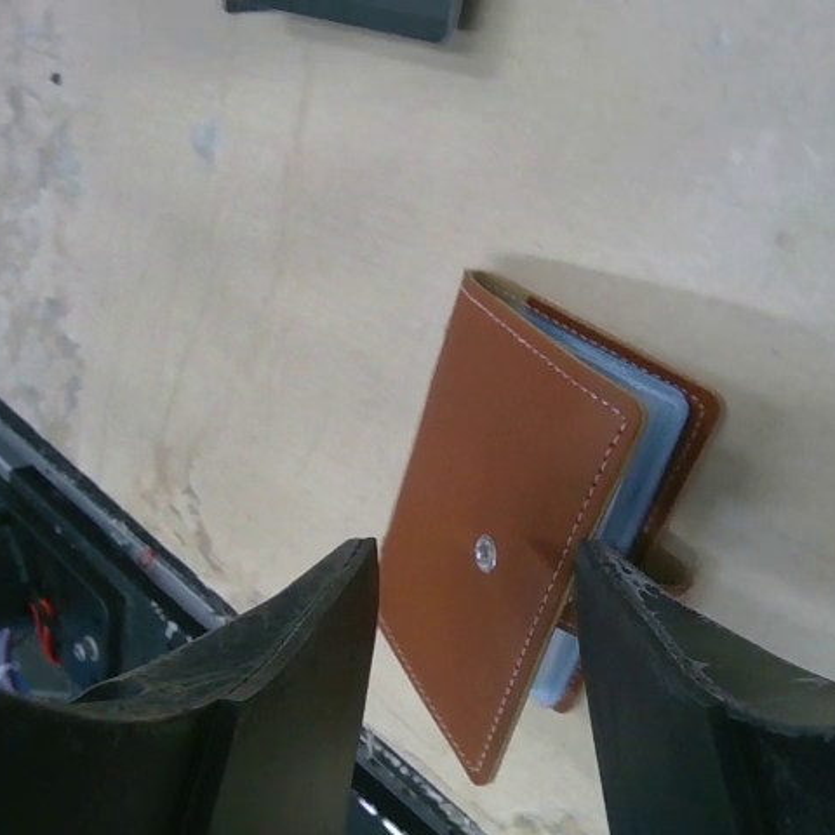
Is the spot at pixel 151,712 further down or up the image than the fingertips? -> down
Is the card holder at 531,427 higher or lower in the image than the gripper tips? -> higher
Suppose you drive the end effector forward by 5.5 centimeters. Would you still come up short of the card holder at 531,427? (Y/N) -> N
